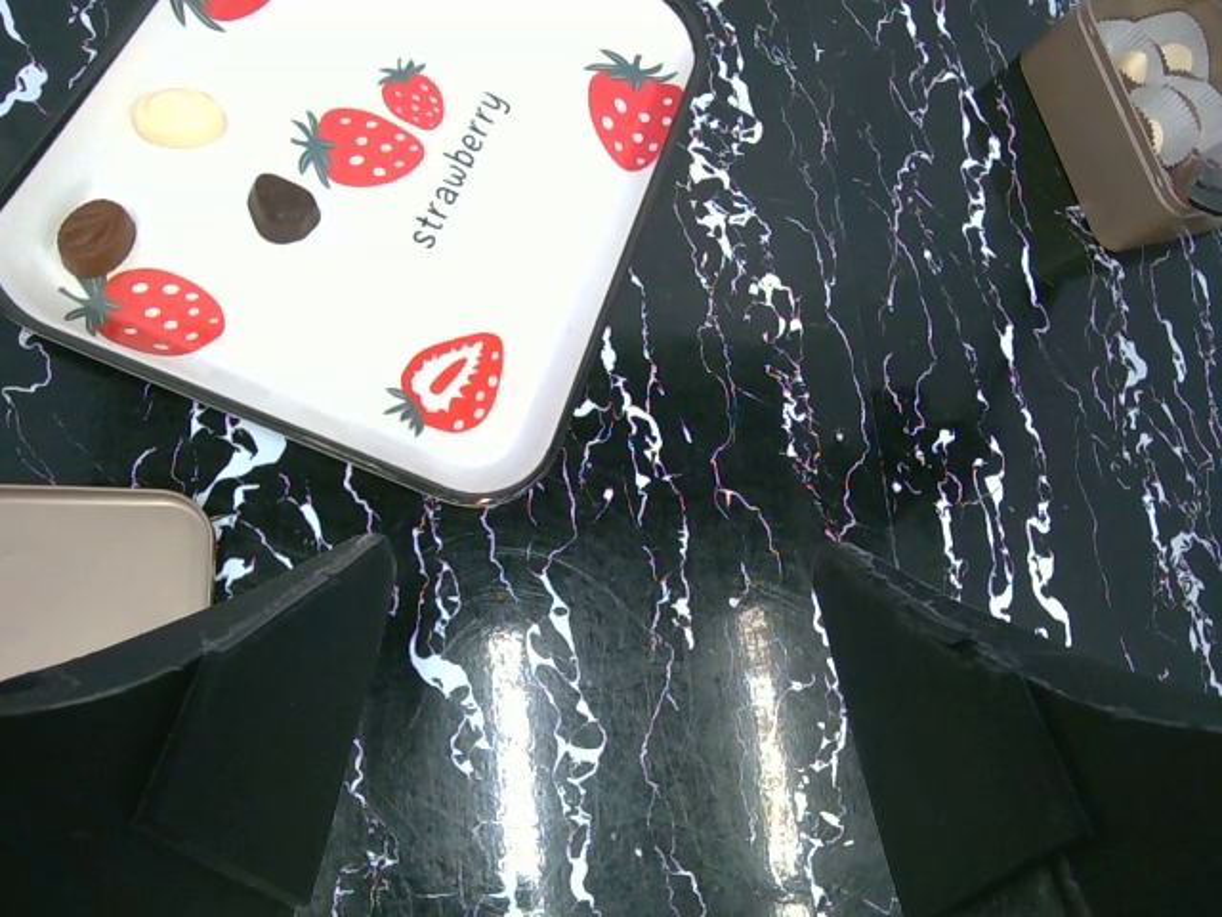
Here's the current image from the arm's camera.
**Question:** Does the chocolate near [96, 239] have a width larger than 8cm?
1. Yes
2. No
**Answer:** 2.

